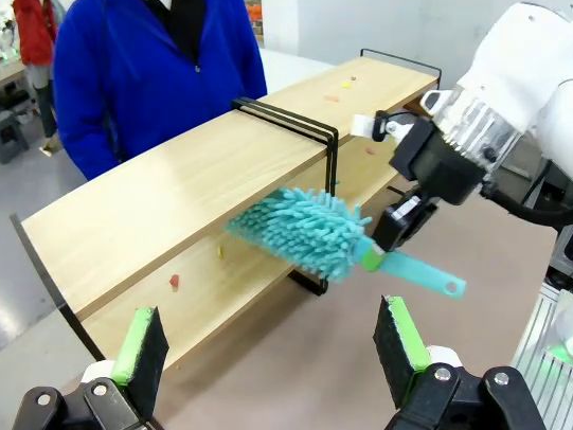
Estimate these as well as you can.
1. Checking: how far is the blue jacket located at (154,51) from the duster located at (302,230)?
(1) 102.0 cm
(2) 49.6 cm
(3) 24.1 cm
2
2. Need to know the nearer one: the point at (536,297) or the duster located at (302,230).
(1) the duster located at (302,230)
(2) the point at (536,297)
1
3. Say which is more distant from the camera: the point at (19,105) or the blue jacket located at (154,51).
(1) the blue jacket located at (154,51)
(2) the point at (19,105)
2
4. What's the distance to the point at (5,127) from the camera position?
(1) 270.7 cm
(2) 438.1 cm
1
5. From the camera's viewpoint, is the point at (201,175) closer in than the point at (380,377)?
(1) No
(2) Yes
2
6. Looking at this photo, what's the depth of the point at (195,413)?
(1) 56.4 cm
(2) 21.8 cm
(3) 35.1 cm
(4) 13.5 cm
1
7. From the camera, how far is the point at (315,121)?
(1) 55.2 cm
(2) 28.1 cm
1
